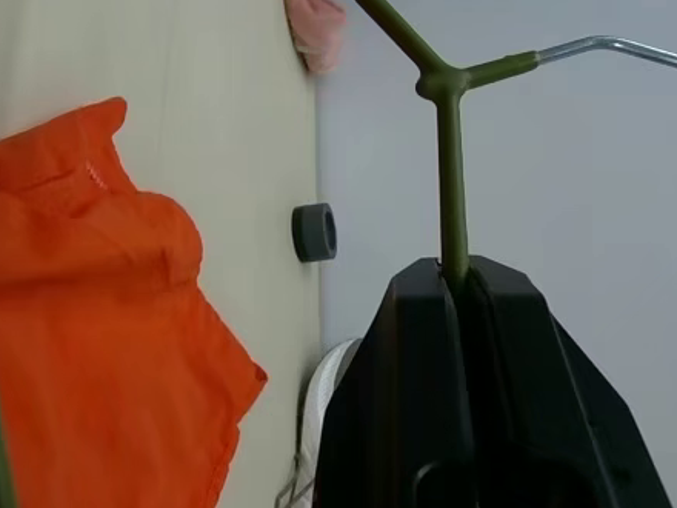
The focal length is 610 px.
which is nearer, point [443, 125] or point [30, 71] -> Point [443, 125]
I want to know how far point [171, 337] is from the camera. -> Around 34.8 centimetres
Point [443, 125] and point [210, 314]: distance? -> Around 33.2 centimetres
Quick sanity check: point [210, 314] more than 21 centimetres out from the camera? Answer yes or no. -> Yes
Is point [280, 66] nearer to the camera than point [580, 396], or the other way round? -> Point [580, 396]
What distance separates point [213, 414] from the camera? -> Around 39.3 centimetres
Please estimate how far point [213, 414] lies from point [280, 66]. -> Around 41.4 centimetres
